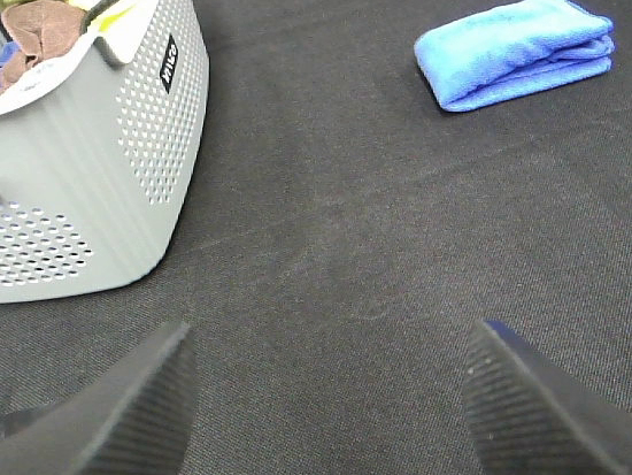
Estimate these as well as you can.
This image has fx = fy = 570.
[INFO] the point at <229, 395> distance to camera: 15.5 inches
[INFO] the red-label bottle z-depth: not in this picture
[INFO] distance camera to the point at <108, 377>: 3.7 inches
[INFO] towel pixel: <516, 51>
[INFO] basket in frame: yes
